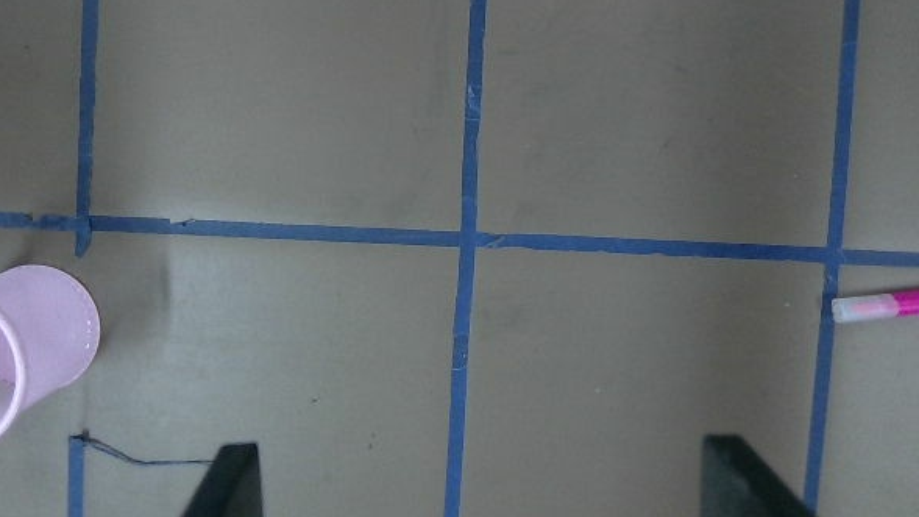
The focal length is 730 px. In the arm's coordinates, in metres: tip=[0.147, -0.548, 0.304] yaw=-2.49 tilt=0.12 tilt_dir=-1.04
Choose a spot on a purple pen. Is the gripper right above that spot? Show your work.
Purple pen: at (890, 303)
Spot straight below the gripper: (437, 285)
Offset right in the picture: about 0.290 m
Offset up in the picture: about -0.019 m
Picture right, in the arm's axes = (cos(yaw), sin(yaw)) = (cos(-2.49), sin(-2.49)) = (-0.795, -0.606)
Picture up, in the arm's axes = (-sin(yaw), cos(yaw)) = (0.606, -0.795)
Move = offset right * picture right + offset up * picture up = 0.290 * (-0.795, -0.606) + (-0.019) * (0.606, -0.795) = (-0.242, -0.161) m
New position = tip + move = (0.147, -0.548) + (-0.242, -0.161) = (-0.095, -0.709) m
Length of the move = sqrt((-0.242)^2 + (-0.161)^2) = 0.291 m
Lined up (within 0.02 m)? 0.291 >= 0.02, so no
